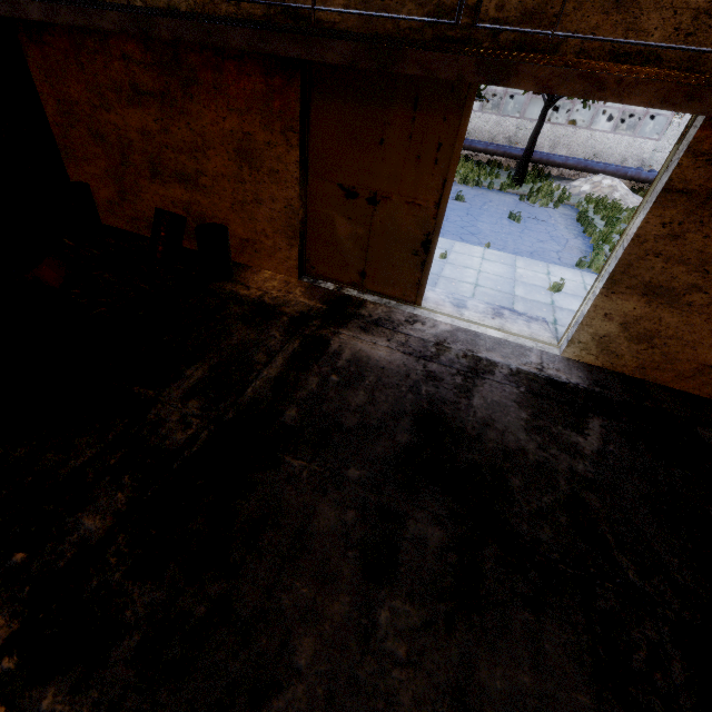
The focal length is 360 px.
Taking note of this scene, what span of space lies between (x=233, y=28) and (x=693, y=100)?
13.5 feet

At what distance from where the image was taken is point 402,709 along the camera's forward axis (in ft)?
9.13

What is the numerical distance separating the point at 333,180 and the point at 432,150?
1.90 m

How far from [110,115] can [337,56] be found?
21.6 feet

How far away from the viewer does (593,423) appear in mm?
5461

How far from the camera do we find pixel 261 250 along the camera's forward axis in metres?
7.86

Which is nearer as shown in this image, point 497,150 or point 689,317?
point 689,317

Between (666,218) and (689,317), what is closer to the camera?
(666,218)

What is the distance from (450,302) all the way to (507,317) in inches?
52.5

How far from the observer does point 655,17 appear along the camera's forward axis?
13.4 ft

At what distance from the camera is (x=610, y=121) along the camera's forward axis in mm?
37125

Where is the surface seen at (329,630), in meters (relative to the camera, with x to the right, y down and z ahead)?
(-0.23, 2.40, 3.12)

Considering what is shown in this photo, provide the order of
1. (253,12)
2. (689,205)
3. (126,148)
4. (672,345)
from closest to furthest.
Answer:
(689,205), (253,12), (672,345), (126,148)

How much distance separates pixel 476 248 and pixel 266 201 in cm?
741

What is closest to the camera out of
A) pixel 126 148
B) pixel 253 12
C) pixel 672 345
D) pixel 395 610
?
pixel 395 610

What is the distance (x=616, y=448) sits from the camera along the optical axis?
511 centimetres

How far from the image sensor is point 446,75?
10.4 feet

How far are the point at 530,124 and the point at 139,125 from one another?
79.4ft

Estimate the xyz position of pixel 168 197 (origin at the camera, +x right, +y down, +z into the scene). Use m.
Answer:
(-4.18, -3.54, 7.94)

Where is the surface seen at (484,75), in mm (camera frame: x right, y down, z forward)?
(1113, -2433, 3084)

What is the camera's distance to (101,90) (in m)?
7.05

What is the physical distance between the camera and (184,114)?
22.1ft

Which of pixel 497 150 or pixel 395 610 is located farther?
pixel 497 150
